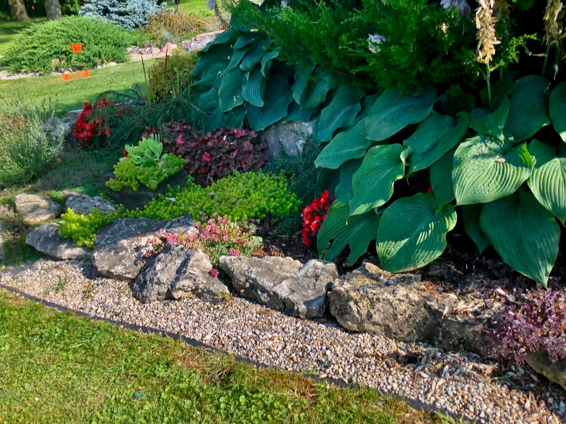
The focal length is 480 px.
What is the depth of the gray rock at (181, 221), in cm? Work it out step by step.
Endpoints: (165, 229), (196, 229)
Real size ≈ 25.5 cm
Size in the image = 196 − 165 = 31 px
Depth = focal length × real size ÷ size in the image = 480 × 25.5 ÷ 31 = 394.8 cm
